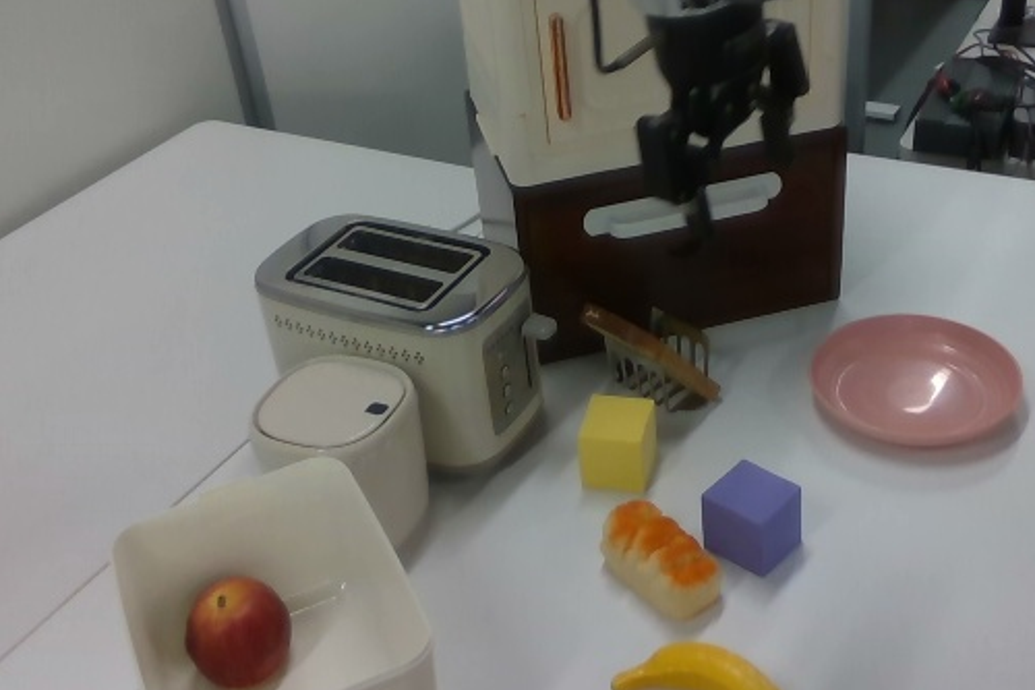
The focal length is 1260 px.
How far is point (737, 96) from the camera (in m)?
0.85
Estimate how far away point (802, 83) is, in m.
0.89
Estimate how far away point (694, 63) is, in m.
0.80
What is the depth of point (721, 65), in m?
0.80
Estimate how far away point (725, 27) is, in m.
0.78
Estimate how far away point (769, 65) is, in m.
0.89
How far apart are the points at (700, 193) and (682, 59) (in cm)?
9.8
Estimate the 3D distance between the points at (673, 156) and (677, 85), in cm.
4.6
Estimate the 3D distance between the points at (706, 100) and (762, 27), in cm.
5.9
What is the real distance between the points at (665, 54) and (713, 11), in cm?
4.1
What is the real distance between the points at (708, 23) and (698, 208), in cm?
13.8
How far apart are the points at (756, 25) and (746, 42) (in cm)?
1.3
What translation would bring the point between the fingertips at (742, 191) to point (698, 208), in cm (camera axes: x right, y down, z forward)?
-3.6, 1.4, -4.1
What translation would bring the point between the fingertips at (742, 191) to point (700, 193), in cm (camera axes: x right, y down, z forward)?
-3.6, 0.5, -5.4
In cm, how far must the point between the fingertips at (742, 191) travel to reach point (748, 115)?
6.5
